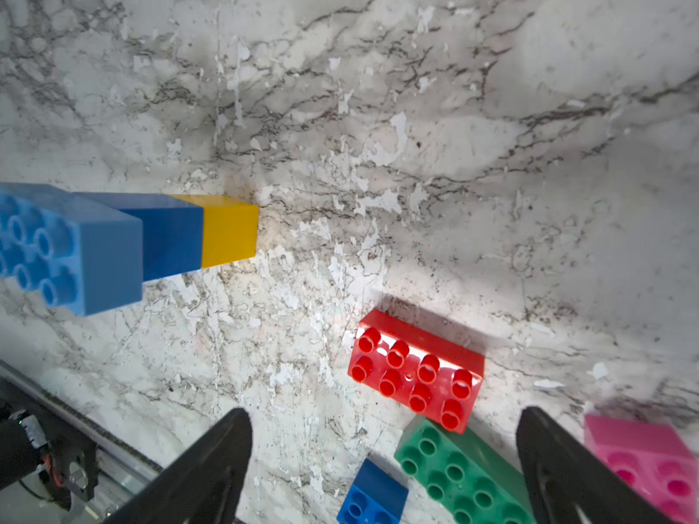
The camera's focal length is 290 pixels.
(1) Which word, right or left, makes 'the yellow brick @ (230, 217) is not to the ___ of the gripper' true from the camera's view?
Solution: right
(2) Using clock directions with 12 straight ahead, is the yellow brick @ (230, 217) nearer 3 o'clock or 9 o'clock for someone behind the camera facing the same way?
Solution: 9 o'clock
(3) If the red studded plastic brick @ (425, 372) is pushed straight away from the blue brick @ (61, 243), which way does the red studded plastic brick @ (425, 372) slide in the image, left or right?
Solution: right
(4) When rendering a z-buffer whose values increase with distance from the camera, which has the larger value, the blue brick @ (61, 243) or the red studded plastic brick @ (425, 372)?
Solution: the red studded plastic brick
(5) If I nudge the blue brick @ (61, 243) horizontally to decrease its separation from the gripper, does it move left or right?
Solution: right
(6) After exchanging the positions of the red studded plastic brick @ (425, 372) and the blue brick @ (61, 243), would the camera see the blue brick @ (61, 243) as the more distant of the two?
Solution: yes
